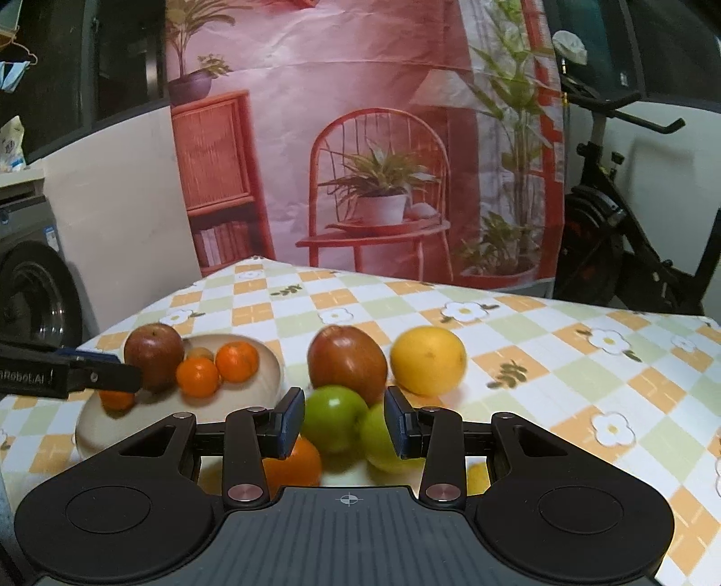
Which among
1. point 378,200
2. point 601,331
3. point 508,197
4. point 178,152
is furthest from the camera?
point 508,197

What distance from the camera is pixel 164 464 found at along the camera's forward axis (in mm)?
61

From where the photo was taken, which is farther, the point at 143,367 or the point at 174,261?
the point at 174,261

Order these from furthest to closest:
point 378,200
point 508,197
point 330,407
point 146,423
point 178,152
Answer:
point 508,197, point 378,200, point 178,152, point 146,423, point 330,407

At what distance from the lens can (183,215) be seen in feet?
3.440

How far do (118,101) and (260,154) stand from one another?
86.8cm

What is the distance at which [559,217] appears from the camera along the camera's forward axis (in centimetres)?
102.0

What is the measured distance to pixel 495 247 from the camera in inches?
40.67

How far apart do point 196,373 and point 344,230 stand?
71.8cm

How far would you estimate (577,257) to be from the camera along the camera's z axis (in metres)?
1.068

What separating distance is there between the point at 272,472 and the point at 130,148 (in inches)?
48.44

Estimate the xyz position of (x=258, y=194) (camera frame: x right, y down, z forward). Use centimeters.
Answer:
(-22.4, -31.4, 81.3)

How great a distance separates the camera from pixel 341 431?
20.0 cm

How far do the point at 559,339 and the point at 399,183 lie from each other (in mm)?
703

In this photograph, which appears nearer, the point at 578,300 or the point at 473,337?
the point at 473,337

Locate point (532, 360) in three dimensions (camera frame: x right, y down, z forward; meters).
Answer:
(0.178, 0.043, 0.284)

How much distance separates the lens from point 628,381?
226mm

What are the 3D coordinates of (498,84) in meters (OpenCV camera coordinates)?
(0.480, -0.725, 0.792)

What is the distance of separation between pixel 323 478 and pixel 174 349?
0.598 feet

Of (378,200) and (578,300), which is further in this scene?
(578,300)

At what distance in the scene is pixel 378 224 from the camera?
0.922m

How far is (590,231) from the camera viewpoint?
0.973 m

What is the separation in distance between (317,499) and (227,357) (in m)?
0.248
